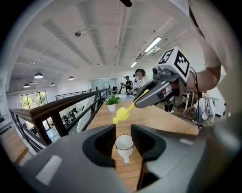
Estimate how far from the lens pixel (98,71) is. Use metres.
approximately 5.22 meters
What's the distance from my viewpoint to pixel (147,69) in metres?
approximately 4.93 meters
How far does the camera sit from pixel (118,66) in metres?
approximately 5.44 meters
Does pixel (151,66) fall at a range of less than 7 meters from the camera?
yes
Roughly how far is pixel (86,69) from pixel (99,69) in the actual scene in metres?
approximately 1.34 meters
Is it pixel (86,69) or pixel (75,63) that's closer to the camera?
pixel (75,63)
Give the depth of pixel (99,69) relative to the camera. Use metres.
approximately 5.20 meters
